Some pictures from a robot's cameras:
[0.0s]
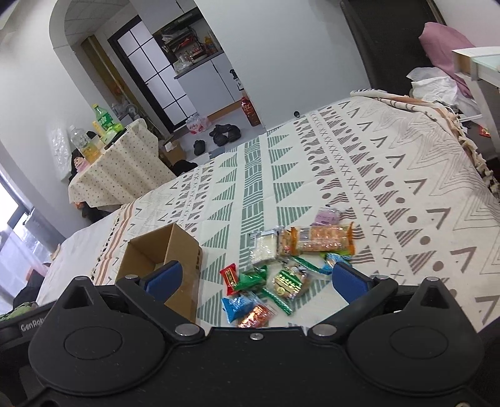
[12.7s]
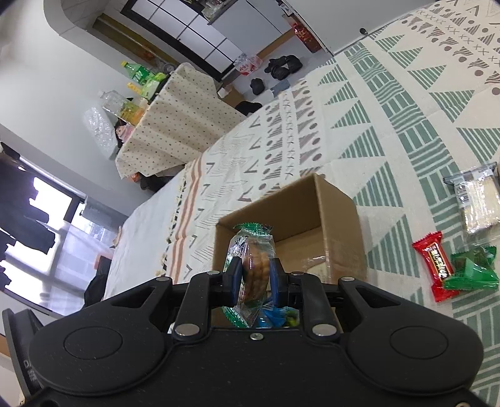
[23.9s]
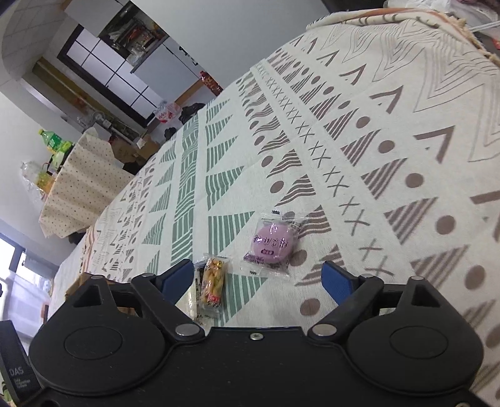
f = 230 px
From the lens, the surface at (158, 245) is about 35.2 cm away.
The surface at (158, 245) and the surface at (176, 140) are 30.8 cm apart.
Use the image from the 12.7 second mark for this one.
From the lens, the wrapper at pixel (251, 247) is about 13.5 cm away.
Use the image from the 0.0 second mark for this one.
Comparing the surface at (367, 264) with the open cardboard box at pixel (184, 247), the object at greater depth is the open cardboard box at pixel (184, 247).
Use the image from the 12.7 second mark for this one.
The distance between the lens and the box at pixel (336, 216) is 19.1 cm.
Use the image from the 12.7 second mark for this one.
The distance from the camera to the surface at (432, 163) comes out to 21.3 cm.
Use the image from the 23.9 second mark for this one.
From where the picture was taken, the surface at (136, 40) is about 203.8 cm away.
